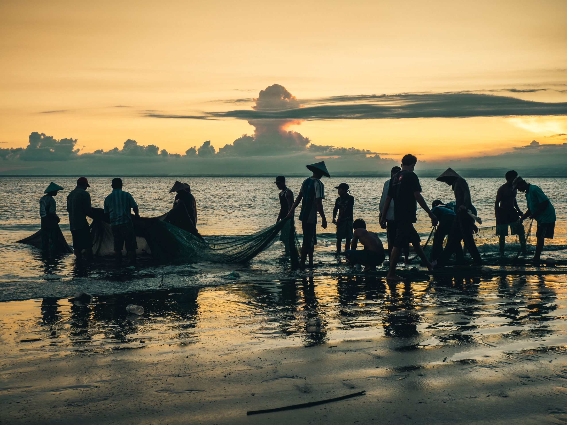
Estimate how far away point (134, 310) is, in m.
5.207
